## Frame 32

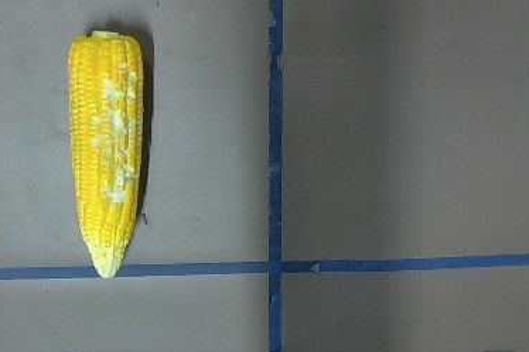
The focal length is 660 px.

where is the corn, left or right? left
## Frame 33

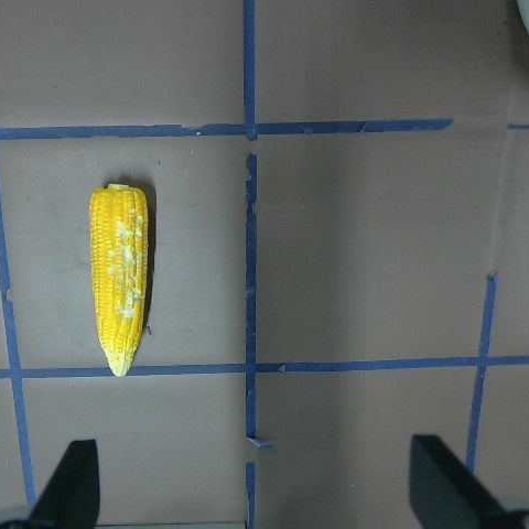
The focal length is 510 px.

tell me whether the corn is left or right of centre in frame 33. left
